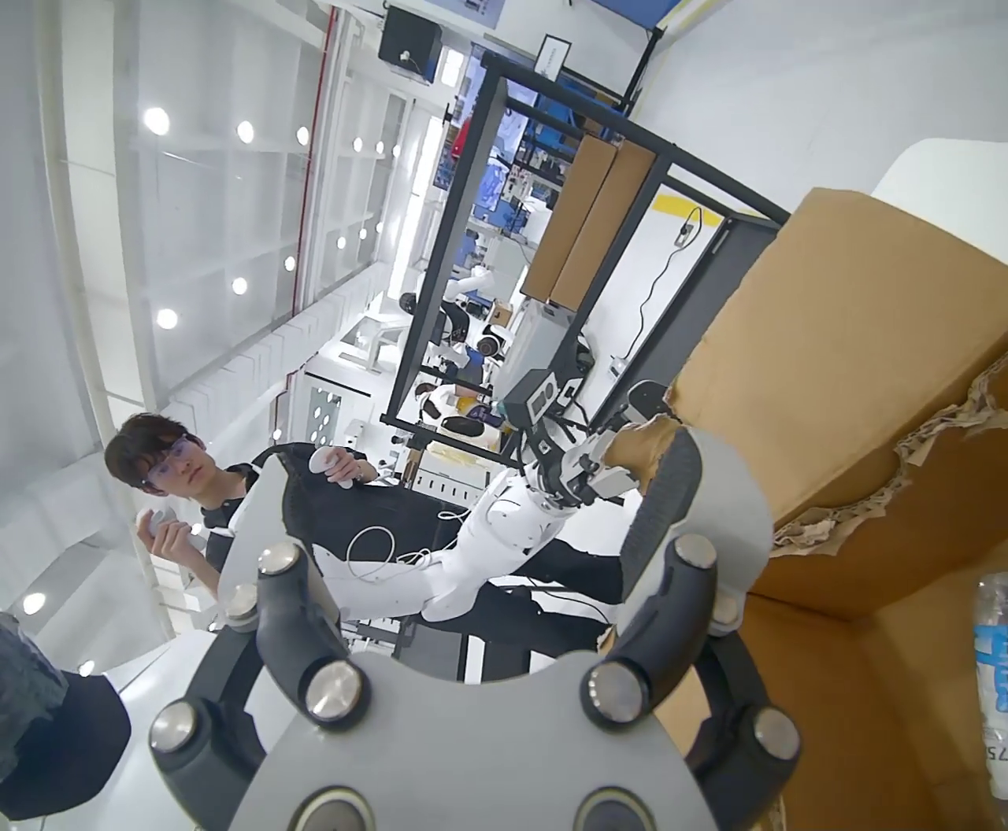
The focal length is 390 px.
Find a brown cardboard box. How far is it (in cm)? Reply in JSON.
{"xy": [593, 160], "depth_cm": 64.7}
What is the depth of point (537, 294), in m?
0.788
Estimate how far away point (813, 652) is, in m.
0.245
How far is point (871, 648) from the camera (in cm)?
26.4
